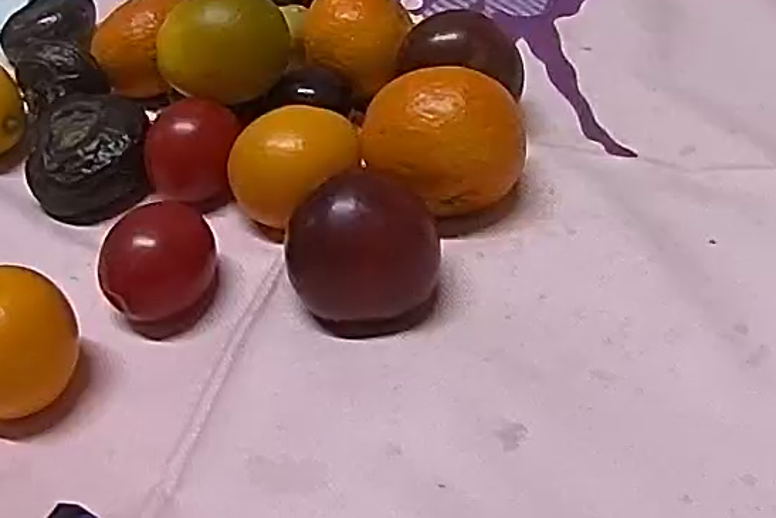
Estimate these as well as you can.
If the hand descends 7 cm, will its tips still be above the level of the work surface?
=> No
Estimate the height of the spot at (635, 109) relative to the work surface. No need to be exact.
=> Its height is 0 cm.
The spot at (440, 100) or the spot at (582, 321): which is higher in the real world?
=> It's the spot at (440, 100).
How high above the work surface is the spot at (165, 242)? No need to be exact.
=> It's 2 cm up.
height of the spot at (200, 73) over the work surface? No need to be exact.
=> It's 3 cm up.
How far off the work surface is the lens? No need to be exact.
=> The camera is at 16 cm.
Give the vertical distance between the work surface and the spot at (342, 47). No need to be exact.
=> It's 2 cm up.
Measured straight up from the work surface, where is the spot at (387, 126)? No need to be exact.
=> Its height is 3 cm.
